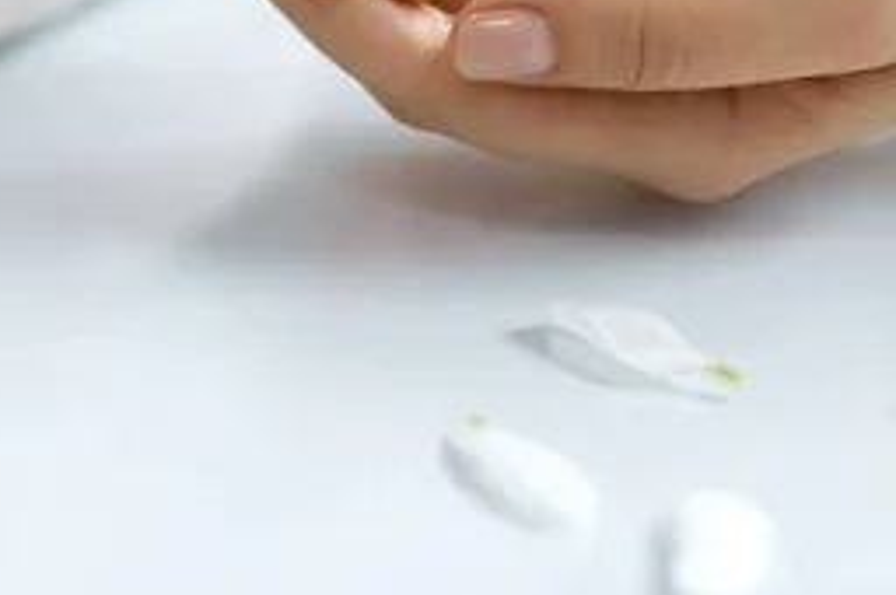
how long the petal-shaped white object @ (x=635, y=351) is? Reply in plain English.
In the real world, the longest dimension of the petal-shaped white object @ (x=635, y=351) is about 3.3 cm.

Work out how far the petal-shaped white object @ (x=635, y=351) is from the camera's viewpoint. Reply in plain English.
In camera coordinates, the petal-shaped white object @ (x=635, y=351) has a depth of 59.5 cm.

